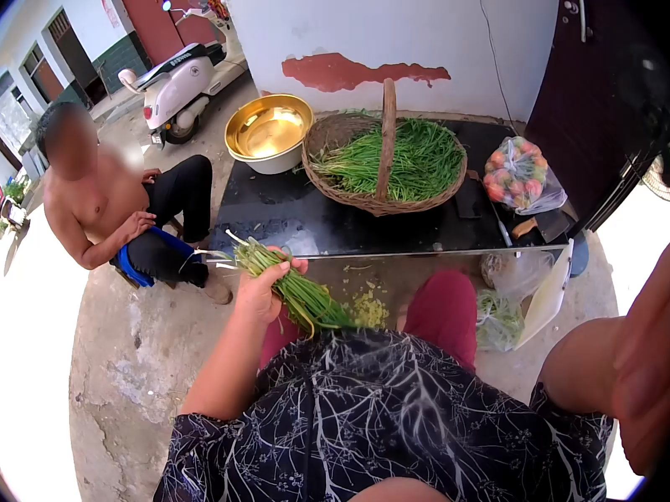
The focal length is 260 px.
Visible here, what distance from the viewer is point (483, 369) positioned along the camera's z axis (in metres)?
0.859

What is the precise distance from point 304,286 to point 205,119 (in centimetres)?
210.9

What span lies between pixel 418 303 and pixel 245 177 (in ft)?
2.327

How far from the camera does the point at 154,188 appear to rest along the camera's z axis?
38.36 inches

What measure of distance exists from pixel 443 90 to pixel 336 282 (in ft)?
4.840

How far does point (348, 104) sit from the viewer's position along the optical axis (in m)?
1.579

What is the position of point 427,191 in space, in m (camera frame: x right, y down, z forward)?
(0.260, -0.164, 0.673)

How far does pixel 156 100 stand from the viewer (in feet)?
4.310

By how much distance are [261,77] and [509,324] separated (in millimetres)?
1924

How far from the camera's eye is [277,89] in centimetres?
143.6

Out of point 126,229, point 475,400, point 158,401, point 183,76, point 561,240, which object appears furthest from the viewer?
point 183,76

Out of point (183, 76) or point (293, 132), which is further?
point (183, 76)

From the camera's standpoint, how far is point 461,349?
1.603 ft

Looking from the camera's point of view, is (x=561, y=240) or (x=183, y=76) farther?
(x=183, y=76)

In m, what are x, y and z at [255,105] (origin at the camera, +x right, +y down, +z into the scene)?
(-0.264, -0.492, 0.742)

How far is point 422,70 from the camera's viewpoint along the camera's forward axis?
130.4 centimetres

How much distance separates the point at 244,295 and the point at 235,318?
3.7 cm

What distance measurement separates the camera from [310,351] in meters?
0.409

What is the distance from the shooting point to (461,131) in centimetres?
171.0

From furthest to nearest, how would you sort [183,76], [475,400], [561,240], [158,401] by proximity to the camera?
[183,76] → [158,401] → [561,240] → [475,400]

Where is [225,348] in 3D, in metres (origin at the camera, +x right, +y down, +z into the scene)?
(-0.155, 0.140, 0.327)

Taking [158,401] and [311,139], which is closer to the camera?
[311,139]

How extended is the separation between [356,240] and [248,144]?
533 mm
